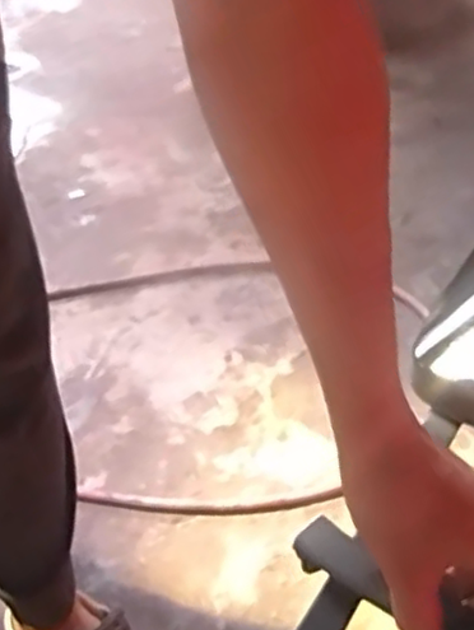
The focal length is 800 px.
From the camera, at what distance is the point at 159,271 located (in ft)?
4.14

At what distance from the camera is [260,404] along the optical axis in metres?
1.04

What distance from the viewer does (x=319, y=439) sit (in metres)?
0.98

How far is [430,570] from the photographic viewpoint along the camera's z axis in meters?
0.41

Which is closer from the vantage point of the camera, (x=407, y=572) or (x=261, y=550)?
(x=407, y=572)

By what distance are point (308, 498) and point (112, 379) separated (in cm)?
32.6

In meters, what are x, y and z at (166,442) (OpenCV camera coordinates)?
(-0.090, 0.164, 1.011)

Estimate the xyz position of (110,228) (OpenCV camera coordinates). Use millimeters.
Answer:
(-210, -141, 1347)

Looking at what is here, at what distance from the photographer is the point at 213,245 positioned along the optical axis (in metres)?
1.30

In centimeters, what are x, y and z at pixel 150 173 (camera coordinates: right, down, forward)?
(-15.3, -25.1, 145.9)

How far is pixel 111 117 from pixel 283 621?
1096 millimetres

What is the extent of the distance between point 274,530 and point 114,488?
20.0 cm

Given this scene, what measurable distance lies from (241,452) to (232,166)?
25.58 inches

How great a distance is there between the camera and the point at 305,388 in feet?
3.42

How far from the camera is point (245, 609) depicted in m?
0.82

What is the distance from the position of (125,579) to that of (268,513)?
181 mm

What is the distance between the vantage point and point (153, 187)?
143.2 cm

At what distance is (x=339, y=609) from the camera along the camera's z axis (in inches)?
18.24

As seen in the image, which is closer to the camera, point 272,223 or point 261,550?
point 272,223

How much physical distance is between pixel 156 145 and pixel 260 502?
80.3 centimetres
